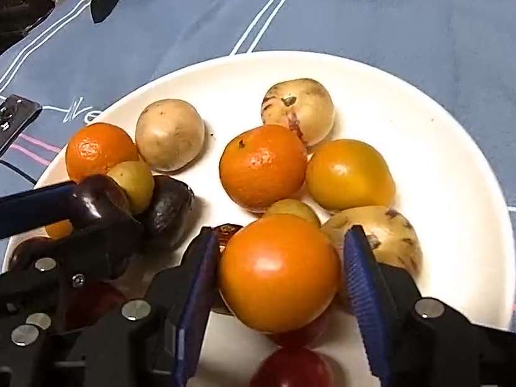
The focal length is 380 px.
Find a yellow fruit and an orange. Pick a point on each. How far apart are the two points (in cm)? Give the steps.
Yellow fruit: at (348, 173), depth: about 16.3 cm
Orange: at (279, 266), depth: about 9.2 cm
Offset in the image plane: about 3.4 cm
Depth offset = 16.3 - 9.2 = 7.1 cm
Distance = sqrt(offset in the image plane^2 + depth offset^2) = sqrt(3.4^2 + 7.1^2) = 7.9 cm
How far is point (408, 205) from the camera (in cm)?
17.7
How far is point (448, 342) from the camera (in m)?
0.064
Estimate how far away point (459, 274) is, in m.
0.141
